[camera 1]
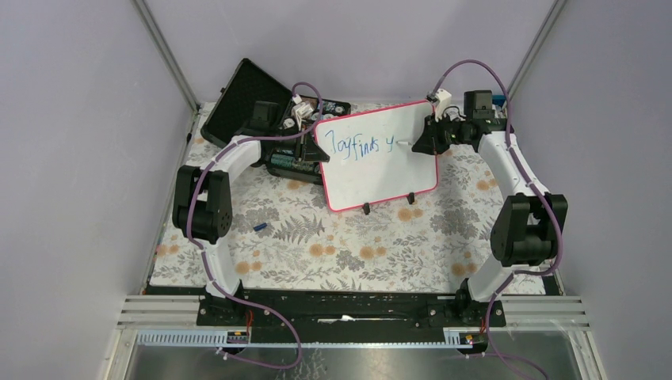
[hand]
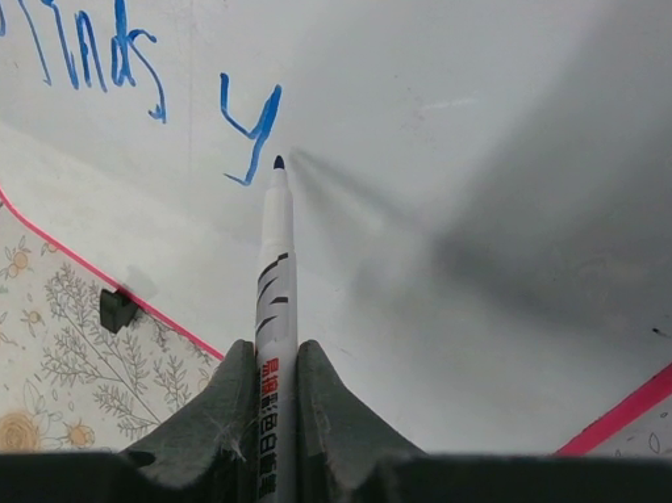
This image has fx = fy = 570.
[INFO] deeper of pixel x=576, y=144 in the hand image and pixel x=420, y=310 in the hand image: pixel x=420, y=310 in the hand image
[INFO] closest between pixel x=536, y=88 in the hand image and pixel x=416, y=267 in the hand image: pixel x=536, y=88 in the hand image
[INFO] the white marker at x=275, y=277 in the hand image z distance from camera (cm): 13.9
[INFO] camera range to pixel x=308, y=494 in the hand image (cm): 8.0
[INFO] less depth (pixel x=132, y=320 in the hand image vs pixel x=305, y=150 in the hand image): pixel x=305, y=150 in the hand image
